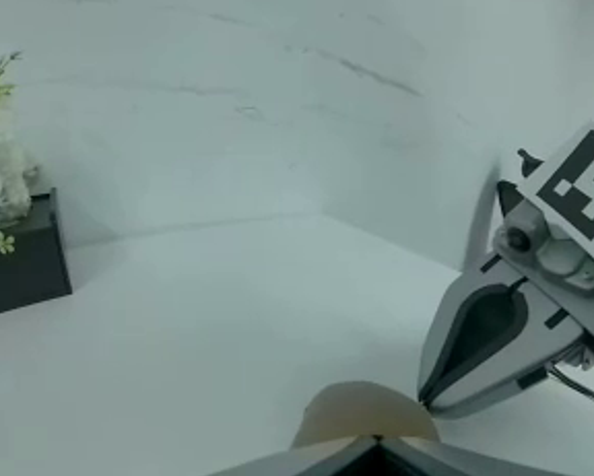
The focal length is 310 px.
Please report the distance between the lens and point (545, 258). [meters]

Depth: 0.137 m.

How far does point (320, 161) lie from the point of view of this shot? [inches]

Estimated at 24.4 in.

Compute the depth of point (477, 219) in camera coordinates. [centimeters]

I'd say 120.8 cm.

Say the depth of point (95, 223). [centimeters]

42.0 cm or so.

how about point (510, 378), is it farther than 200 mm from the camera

No.

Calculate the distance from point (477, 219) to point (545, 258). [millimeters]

roughly 1249 mm

